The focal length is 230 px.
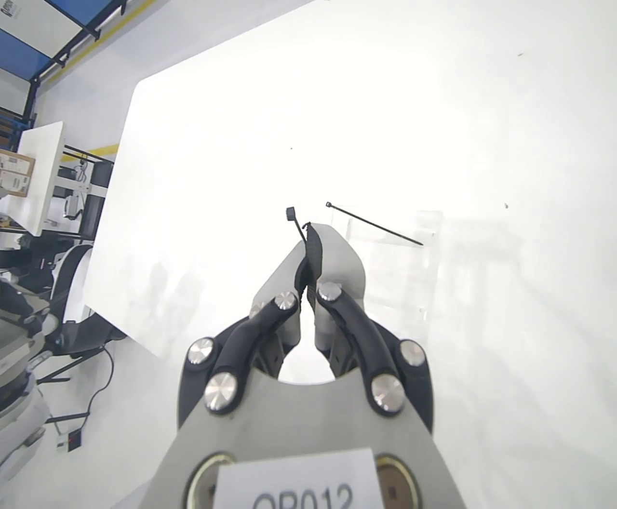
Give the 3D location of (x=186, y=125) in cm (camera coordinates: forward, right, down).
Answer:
(42.2, -24.6, -23.4)

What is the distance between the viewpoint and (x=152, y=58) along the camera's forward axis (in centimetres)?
181.9

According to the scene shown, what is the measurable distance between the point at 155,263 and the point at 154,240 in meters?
0.05

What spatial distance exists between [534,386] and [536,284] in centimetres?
7.6

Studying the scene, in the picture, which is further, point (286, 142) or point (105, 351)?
point (105, 351)

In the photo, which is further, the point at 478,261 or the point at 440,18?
the point at 440,18

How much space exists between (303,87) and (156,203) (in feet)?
1.19

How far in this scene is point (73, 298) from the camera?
4.238 feet

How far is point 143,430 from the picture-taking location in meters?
1.48

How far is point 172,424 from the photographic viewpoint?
1.35 m

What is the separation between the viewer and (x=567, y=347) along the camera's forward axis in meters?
0.16

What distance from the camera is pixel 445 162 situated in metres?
0.21

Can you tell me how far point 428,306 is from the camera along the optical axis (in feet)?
0.66

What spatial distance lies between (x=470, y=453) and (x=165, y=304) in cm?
44.3

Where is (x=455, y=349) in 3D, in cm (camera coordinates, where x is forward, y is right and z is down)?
(18.7, 12.3, 9.0)

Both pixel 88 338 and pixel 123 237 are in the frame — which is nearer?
pixel 123 237

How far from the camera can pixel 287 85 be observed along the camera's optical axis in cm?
31.0
